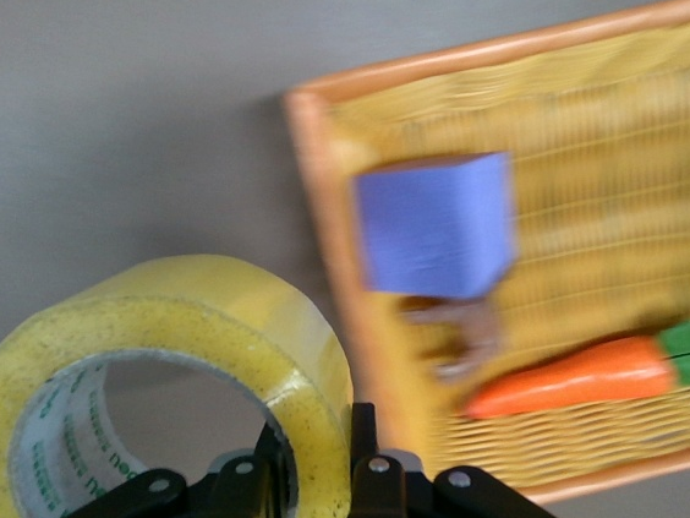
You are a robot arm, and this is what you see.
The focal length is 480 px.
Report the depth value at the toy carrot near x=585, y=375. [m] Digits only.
0.324
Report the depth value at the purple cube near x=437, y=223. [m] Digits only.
0.219
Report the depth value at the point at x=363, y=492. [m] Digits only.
0.104
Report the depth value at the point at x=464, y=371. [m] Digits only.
0.317
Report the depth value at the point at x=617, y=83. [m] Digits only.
0.278
